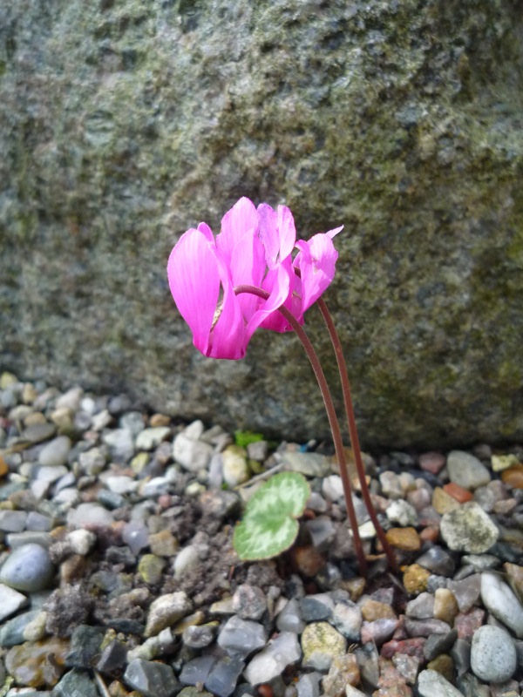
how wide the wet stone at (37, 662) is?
approx. 0.015m
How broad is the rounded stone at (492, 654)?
approx. 0.010m
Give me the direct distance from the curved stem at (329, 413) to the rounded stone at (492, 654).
approx. 0.067m
